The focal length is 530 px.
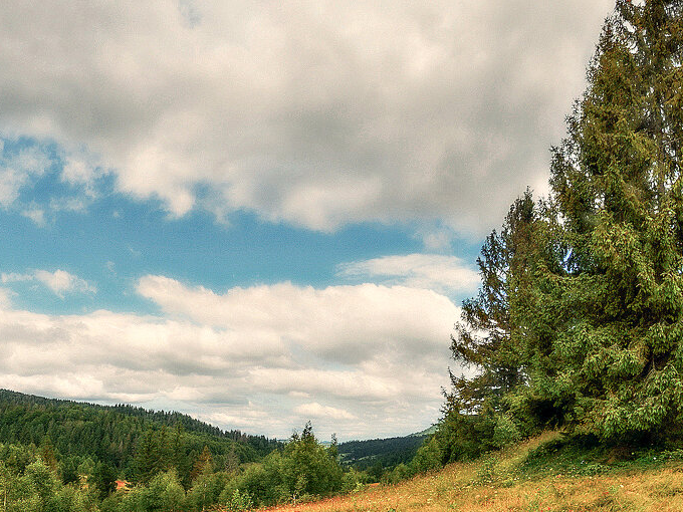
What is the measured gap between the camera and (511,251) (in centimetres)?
3232

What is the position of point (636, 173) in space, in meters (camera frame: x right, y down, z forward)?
(9.52, -2.92, 20.03)

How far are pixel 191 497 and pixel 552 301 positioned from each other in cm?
5442

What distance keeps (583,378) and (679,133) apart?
8757 mm

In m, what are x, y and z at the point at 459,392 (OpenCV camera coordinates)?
(5.98, 7.29, 31.99)

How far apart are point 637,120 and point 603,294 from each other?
6.36 meters

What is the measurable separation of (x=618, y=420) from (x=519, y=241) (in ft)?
48.8

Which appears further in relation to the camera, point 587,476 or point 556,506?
point 587,476

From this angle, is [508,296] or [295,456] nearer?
[508,296]

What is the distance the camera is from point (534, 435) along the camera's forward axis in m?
27.4

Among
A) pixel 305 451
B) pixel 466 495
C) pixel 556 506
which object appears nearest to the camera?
pixel 556 506

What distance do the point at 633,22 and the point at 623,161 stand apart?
5.12m

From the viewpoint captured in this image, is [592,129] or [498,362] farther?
[498,362]

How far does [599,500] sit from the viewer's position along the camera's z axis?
14.1m

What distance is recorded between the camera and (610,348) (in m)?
18.0

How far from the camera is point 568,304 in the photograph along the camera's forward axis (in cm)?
1954

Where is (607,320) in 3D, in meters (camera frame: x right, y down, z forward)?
(8.18, 1.94, 19.47)

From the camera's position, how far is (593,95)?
21460 mm

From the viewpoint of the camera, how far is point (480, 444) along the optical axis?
3077cm

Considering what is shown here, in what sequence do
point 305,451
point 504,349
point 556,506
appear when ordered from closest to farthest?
point 556,506 → point 504,349 → point 305,451

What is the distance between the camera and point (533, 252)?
28675 mm

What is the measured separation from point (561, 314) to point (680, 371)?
3504 millimetres

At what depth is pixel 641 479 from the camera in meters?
16.1
